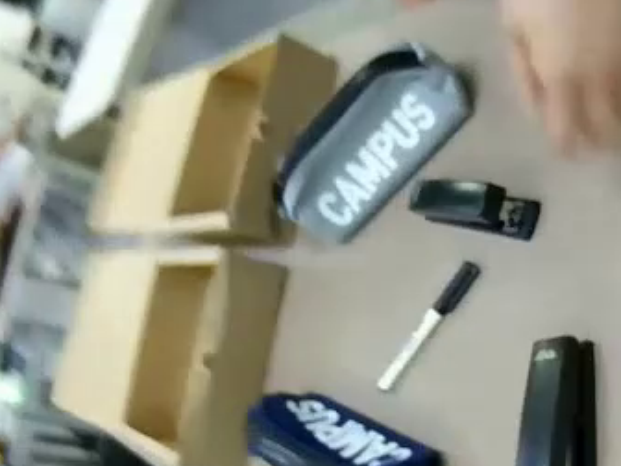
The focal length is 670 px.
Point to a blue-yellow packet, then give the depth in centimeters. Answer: Not in this picture
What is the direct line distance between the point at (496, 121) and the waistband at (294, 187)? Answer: Not found
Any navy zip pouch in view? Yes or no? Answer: Yes
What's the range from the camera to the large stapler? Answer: 38.7 centimeters
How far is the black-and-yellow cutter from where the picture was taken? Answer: Not found
